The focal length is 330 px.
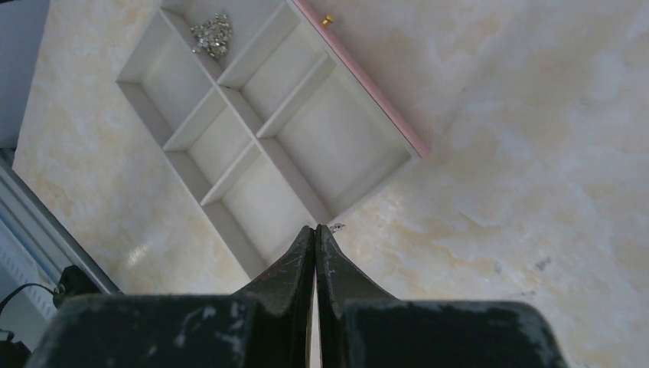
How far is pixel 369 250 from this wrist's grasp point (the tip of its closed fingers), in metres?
0.109

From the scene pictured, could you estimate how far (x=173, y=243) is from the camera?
32.9cm

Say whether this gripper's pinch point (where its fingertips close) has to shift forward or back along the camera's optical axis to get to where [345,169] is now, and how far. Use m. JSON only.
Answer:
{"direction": "forward", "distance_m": 0.092}

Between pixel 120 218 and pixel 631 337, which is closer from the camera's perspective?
pixel 631 337

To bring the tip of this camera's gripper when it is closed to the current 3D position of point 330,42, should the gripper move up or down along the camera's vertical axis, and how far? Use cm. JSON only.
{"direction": "up", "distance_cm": 11.0}

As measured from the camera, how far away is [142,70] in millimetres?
295

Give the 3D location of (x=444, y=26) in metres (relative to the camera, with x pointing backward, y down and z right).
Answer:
(-0.204, -0.099, 0.074)

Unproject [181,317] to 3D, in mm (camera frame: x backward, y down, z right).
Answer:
(-32, 13, -14)

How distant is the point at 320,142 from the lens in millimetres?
245

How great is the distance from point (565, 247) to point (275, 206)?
20.0 cm

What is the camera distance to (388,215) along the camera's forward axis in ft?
0.778

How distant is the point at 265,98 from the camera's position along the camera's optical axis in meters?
0.258

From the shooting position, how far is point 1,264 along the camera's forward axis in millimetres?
463

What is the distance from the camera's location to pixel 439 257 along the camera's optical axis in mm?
227

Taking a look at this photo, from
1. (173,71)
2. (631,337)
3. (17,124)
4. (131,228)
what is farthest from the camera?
(17,124)

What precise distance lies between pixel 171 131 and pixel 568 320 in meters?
0.332

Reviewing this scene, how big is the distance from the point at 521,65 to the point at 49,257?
1.781 ft

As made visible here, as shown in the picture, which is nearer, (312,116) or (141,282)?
(312,116)

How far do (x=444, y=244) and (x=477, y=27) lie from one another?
137 mm

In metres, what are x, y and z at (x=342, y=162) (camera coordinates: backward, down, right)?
(-0.241, -0.017, 0.013)

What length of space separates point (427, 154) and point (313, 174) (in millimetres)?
88

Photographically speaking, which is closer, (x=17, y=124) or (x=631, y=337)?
(x=631, y=337)

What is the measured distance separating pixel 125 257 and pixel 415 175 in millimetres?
325

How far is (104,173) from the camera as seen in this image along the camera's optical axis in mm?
354

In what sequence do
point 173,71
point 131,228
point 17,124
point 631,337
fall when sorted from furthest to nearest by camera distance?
point 17,124, point 131,228, point 173,71, point 631,337

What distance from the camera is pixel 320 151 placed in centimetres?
24.6

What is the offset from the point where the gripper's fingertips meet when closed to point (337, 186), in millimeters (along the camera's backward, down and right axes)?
(-96, -20, 13)
